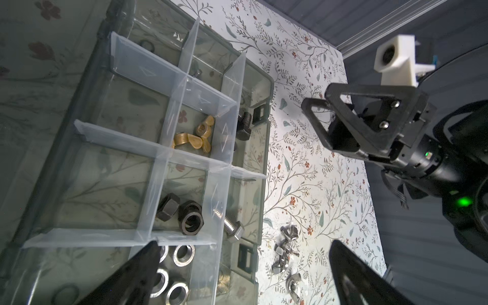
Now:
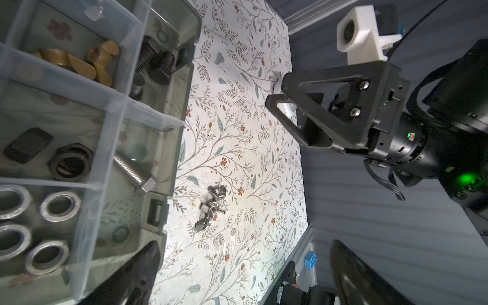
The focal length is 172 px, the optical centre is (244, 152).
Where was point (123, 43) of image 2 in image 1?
[218, 115]
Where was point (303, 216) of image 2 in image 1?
[380, 256]
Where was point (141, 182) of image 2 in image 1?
[233, 230]
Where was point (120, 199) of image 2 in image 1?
hidden
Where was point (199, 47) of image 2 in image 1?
hidden
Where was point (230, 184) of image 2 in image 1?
[299, 224]
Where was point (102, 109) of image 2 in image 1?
[205, 170]
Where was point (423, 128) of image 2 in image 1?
moved
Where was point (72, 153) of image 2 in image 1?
[193, 212]
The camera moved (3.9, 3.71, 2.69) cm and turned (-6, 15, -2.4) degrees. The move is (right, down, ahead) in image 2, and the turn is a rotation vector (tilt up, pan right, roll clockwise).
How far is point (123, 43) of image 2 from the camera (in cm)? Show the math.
Match in image 1: (218, 115)
Lens distortion: small, but non-square pixels can throw off triangulation
Depth ≈ 18.7 cm
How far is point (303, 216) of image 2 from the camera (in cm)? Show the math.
Match in image 1: (380, 256)
Lens distortion: small, but non-square pixels can throw off triangulation
Depth ≈ 63.8 cm
